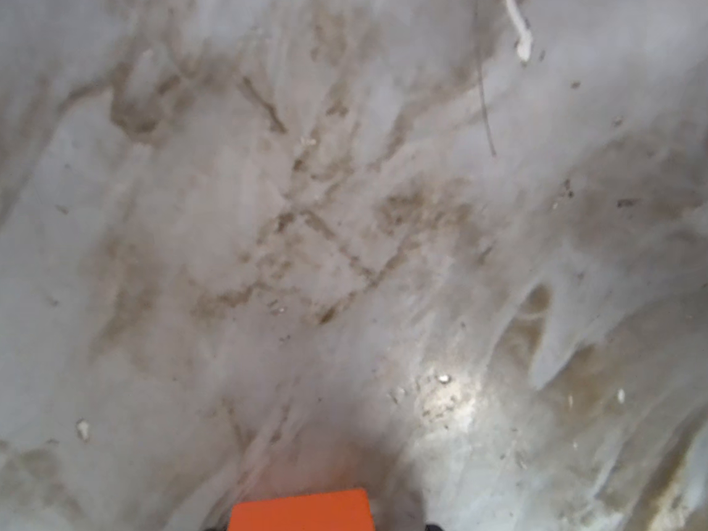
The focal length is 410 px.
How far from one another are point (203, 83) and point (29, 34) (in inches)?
1.13

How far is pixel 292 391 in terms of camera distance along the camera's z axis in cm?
8.4

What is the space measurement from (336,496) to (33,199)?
0.081 m

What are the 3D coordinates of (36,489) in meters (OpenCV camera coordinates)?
(-0.069, 0.045, 0.080)

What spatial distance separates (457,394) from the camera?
0.089 metres

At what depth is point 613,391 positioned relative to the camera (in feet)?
0.306

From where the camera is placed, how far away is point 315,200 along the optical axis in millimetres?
80

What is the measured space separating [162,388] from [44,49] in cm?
6.0

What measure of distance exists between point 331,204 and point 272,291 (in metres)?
0.020

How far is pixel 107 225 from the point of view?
75mm

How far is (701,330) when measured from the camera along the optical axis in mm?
93

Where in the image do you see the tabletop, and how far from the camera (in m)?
(316, 184), 0.079 m

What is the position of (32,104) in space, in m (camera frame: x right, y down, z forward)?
(-0.056, -0.026, 0.071)

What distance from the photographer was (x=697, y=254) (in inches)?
3.56

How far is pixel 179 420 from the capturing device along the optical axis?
8.2 cm
